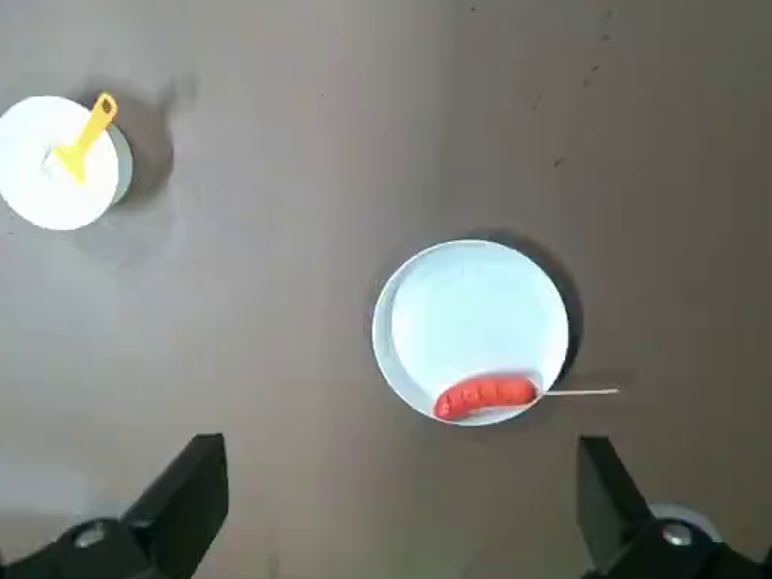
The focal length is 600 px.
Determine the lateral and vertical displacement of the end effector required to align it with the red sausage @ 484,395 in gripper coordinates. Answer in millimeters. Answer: Right by 50mm, then down by 143mm
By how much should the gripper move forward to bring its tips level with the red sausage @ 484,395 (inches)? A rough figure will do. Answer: Roughly 15in
